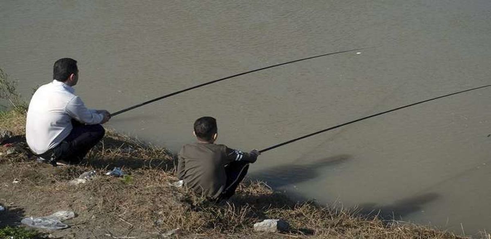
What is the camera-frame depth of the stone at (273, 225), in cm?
847.7
